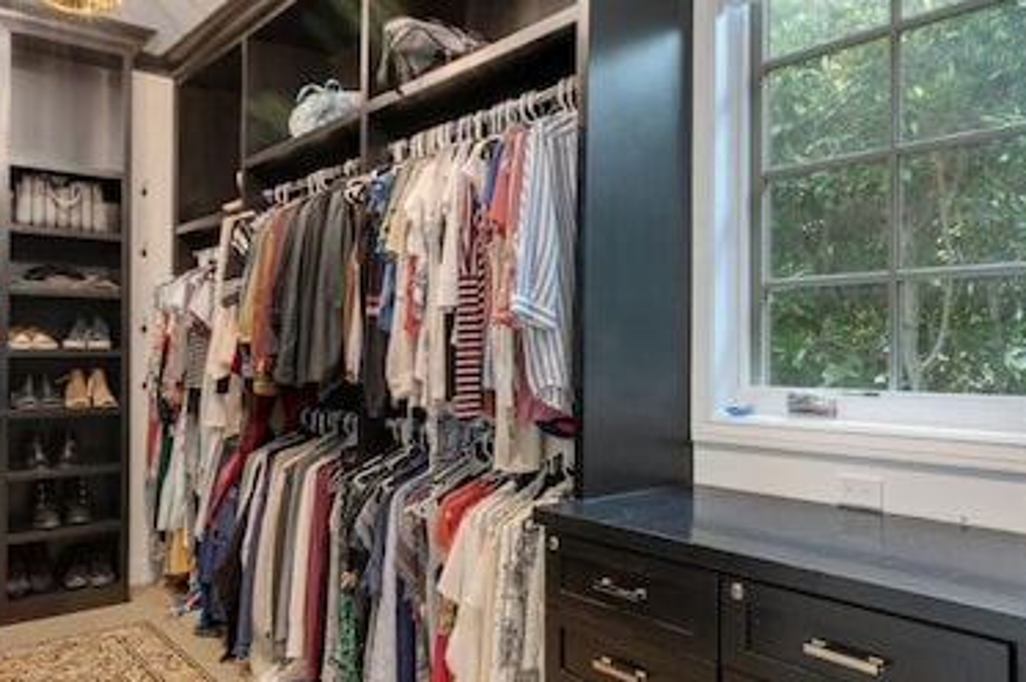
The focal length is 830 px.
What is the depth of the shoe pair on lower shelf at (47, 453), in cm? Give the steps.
Edge pixels: (21, 452), (79, 450)
Real size ~ 26.1 cm
Size in the image = sqrt((79 - 21)**2 + (452 - 450)**2) = 58 px
Depth = focal length * real size / size in the image = 830 * 26.1 / 58 = 373.5 cm
